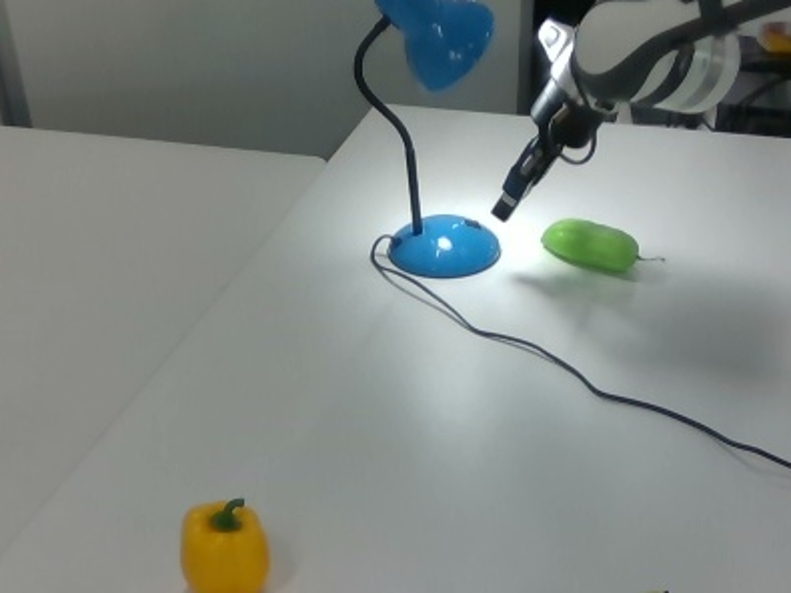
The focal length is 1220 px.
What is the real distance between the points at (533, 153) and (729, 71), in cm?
23.4
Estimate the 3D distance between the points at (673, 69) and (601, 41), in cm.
7.6
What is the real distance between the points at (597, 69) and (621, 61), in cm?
2.5
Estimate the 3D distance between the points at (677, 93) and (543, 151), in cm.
19.6
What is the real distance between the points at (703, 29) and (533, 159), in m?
0.299
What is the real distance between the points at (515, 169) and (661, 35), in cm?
27.0
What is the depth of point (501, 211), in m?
1.436
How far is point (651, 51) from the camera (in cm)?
112.2
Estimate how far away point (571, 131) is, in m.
1.332
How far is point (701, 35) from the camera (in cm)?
108.9
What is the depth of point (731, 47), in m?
1.204
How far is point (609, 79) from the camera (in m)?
1.154
